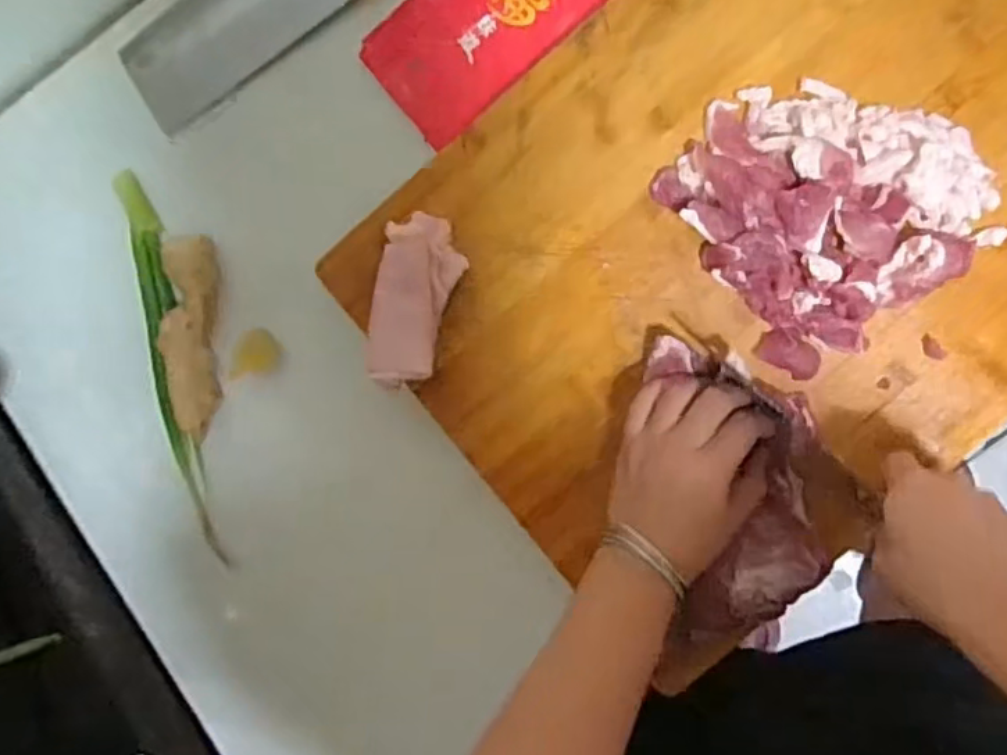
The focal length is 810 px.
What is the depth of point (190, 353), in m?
0.548
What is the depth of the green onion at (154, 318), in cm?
56.3
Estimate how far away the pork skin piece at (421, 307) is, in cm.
52.2
